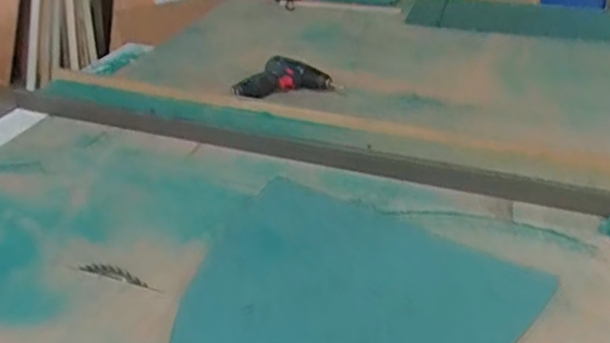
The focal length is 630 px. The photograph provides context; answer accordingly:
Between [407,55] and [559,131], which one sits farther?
[407,55]

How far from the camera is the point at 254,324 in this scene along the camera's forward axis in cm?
77.9

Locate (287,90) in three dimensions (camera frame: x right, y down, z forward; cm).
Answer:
(-3.5, -16.5, 127.5)

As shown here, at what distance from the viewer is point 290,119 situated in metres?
1.19

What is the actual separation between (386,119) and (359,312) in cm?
50.3

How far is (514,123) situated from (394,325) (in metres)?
0.58

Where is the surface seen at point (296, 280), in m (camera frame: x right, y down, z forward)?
(-0.011, 0.146, 0.847)

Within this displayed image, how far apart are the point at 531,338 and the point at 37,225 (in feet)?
2.42

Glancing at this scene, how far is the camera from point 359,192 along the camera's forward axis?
1.01 metres

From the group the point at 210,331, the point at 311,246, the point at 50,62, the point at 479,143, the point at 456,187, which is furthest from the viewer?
the point at 50,62

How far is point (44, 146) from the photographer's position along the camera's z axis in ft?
3.84

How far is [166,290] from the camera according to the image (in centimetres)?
84.6

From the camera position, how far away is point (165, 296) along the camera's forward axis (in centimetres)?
83.6

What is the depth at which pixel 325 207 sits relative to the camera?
99.0 cm

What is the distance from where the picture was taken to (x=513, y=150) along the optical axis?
3.632 ft

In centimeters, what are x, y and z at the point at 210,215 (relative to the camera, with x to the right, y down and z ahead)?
(-14.2, 6.7, 95.2)

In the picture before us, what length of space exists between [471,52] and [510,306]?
884 millimetres

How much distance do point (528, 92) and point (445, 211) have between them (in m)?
0.47

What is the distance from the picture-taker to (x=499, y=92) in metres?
1.32

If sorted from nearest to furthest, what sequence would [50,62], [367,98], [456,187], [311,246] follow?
[311,246] < [456,187] < [367,98] < [50,62]

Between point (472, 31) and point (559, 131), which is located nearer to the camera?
point (559, 131)

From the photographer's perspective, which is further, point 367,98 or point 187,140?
point 367,98

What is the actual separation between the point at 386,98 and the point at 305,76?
17.3 centimetres
